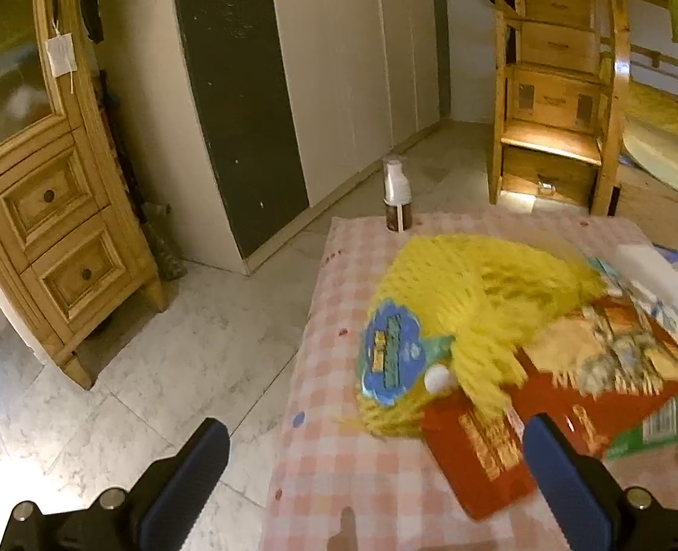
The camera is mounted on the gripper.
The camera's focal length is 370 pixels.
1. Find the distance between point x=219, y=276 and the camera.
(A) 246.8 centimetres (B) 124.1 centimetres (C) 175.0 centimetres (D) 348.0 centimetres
B
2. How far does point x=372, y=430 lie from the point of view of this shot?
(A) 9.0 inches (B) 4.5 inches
A
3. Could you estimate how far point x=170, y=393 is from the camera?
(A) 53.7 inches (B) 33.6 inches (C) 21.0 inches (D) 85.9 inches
B
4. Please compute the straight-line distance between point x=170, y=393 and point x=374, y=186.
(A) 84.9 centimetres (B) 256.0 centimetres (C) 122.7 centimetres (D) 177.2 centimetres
C
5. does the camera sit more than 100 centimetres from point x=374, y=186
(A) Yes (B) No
A
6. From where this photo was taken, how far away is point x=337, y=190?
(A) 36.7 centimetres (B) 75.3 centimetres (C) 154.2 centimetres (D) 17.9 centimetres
C
